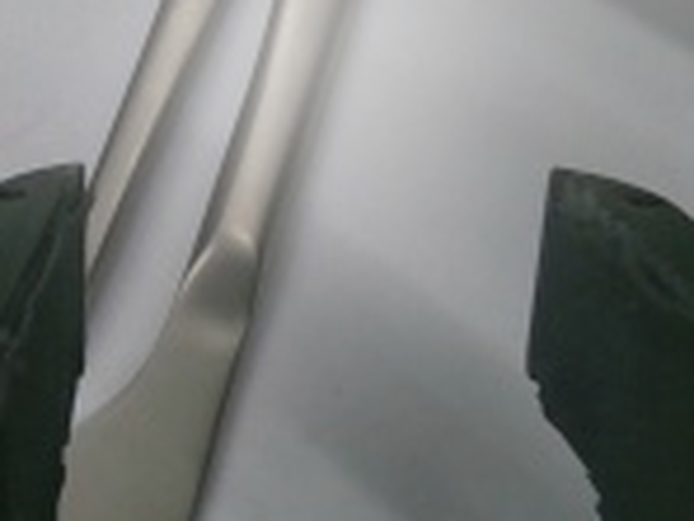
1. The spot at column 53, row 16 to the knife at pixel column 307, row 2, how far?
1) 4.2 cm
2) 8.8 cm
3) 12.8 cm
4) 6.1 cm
1
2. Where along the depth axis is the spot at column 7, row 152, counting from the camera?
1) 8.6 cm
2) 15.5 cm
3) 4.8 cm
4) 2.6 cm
2
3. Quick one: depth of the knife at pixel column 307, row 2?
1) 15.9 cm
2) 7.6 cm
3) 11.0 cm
1
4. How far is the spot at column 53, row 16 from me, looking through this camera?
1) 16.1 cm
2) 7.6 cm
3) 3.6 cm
1
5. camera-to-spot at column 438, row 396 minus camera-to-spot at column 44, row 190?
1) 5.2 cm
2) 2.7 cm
1
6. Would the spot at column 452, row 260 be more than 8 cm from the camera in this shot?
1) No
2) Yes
2
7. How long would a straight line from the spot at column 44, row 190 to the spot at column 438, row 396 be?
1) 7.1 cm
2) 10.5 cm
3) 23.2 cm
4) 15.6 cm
1
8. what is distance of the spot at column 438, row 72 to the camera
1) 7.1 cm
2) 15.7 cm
2
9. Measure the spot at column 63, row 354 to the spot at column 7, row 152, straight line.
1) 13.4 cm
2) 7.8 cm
2
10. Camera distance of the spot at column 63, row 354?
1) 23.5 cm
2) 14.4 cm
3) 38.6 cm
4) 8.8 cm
4
